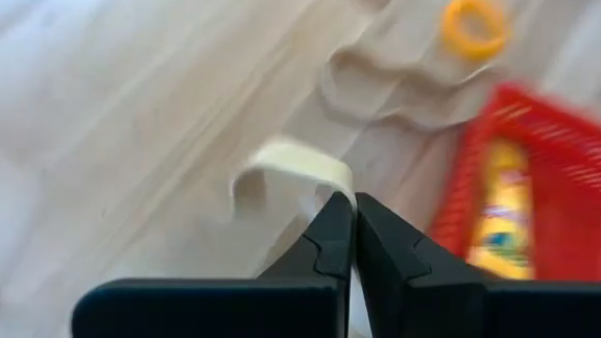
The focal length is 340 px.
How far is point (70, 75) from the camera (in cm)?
21.8
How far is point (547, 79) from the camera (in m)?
0.262
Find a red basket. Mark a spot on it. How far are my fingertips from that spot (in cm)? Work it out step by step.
Where the fingertips would meet: pixel (348, 211), depth ≈ 11.0 cm
Red basket: pixel (590, 162), depth ≈ 21.9 cm
Forward = object depth - fingertip depth = 21.9 - 11.0 = 10.9 cm
Right of the fingertips ≈ 16.9 cm
Down from the fingertips ≈ -1.3 cm
Straight-line distance = √(forward² + right² + down²) = √(10.9² + 16.9² + (-1.3)²) = 20.2 cm
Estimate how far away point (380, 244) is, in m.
0.072
